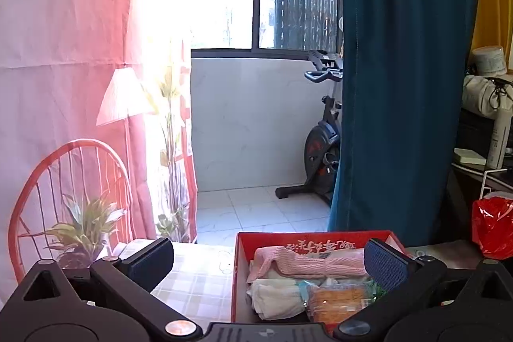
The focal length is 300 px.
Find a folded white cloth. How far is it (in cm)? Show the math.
Position in the image: (277, 297)
Opposite edges: (251, 301), (301, 295)
Apparent span = √((301 − 251)² + (301 − 295)²) = 50 px
Actual span ≈ 7.4 cm
Depth = focal length × actual span / apparent span = 300 × 7.4 / 50 = 44.4 cm
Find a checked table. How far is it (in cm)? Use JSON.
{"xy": [194, 283], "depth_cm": 56.7}
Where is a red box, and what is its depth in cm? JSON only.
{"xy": [239, 273], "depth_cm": 44.3}
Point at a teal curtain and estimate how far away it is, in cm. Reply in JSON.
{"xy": [400, 69], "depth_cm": 55.0}
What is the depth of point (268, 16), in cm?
205.2
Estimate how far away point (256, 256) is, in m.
0.484
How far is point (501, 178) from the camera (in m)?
0.530
